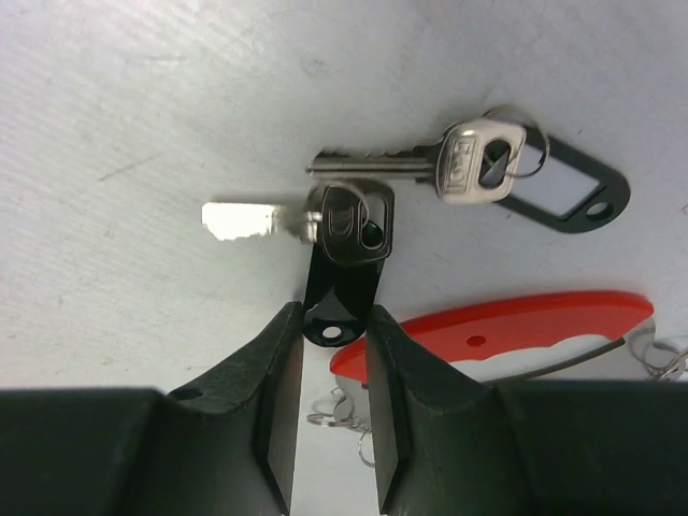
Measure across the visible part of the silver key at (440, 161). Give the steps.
Physical size ~ 5.2 cm
Edge pixels: (312, 161), (518, 161)
Apparent size = 518 - 312 = 206 px
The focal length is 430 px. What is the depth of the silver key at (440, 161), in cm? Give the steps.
Distance from the camera = focal length * physical size / apparent size = 430 * 5.2 / 206 = 10.9 cm
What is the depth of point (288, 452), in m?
0.10
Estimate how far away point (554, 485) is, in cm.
2.9
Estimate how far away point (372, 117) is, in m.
0.10
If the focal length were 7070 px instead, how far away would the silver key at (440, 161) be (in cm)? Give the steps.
Distance from the camera = focal length * physical size / apparent size = 7070 * 5.2 / 206 = 178.5 cm
